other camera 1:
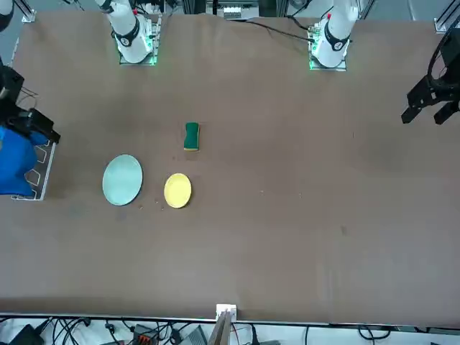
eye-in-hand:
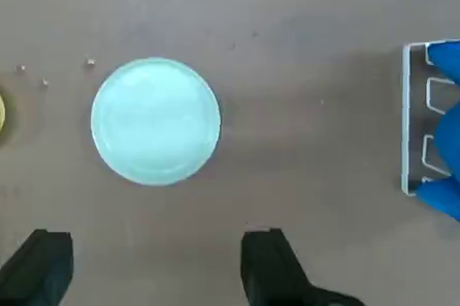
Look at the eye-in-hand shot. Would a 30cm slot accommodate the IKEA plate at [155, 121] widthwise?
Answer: yep
